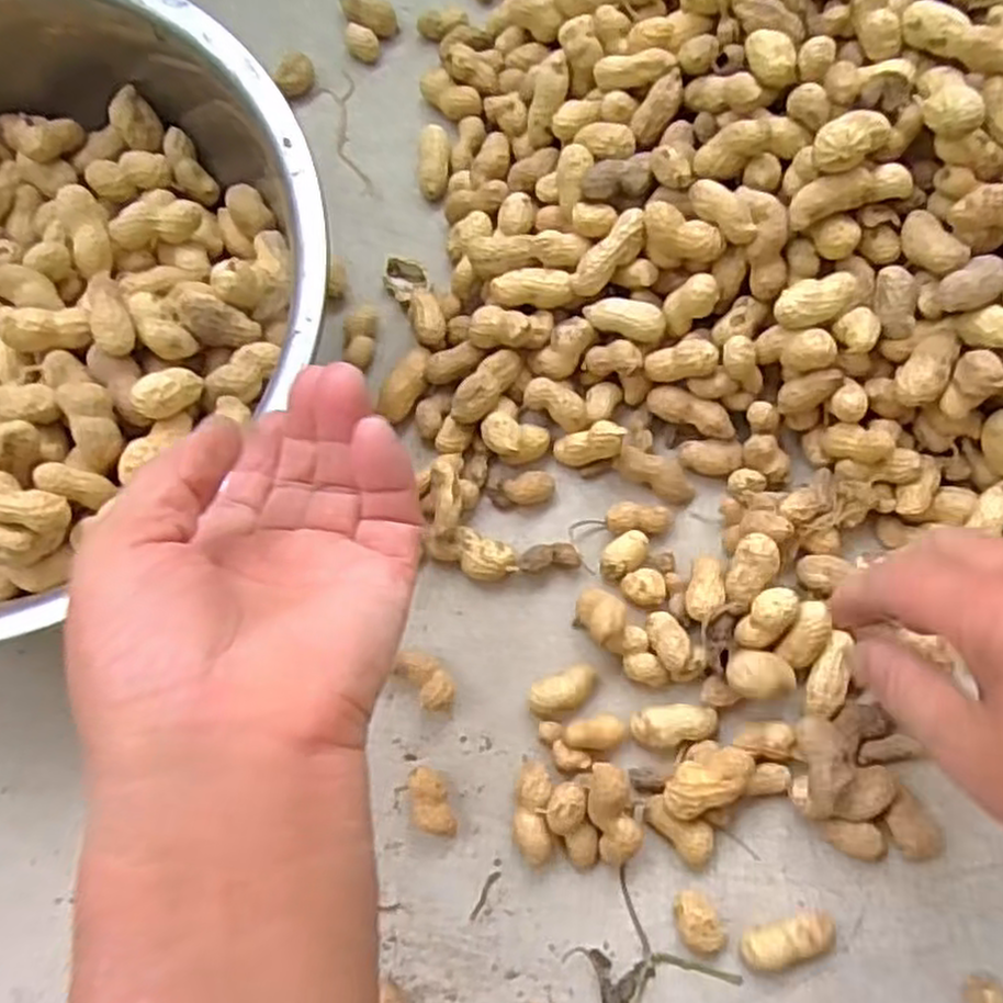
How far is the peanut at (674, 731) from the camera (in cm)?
33.1
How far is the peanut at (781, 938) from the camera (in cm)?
30.9
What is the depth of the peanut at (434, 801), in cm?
32.6
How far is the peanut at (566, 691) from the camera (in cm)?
33.7
